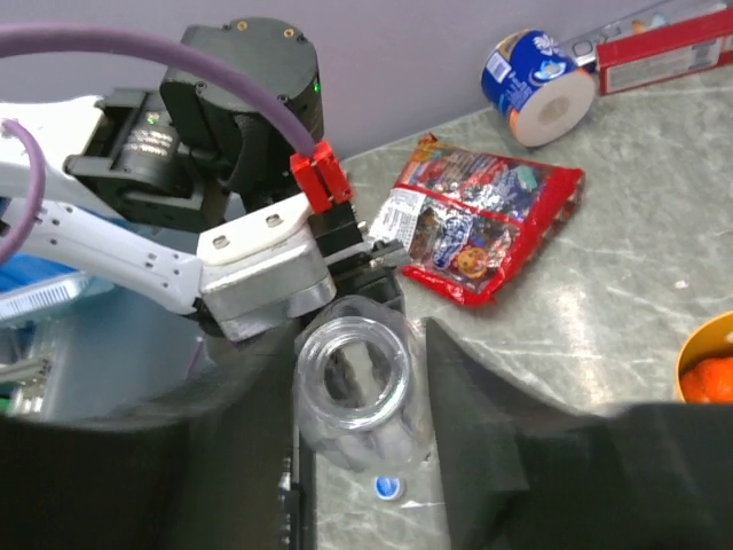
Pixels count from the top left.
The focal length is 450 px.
Farther one, the spot at pixel [686, 68] or the spot at pixel [388, 347]?
A) the spot at pixel [686, 68]
B) the spot at pixel [388, 347]
=> A
Farther one, the spot at pixel [675, 197] or the spot at pixel [272, 250]?
A) the spot at pixel [675, 197]
B) the spot at pixel [272, 250]
=> A
Farther one, the spot at pixel [551, 322] or the spot at pixel [400, 410]?
A) the spot at pixel [551, 322]
B) the spot at pixel [400, 410]
=> A
Give the depth of the spot at pixel [525, 220] relative to the camera.
A) 3.7 in
B) 11.4 in
C) 20.0 in
D) 6.5 in
=> C
I'd like to know the distance between the spot at pixel [686, 68] and the spot at pixel [400, 410].
A) 50.7 in
B) 24.9 in
C) 103.6 in
=> B
Give the 3D distance separating the spot at pixel [388, 347] and the spot at pixel [272, 250].
A) 4.0 in
B) 1.1 in
C) 2.1 in
=> C
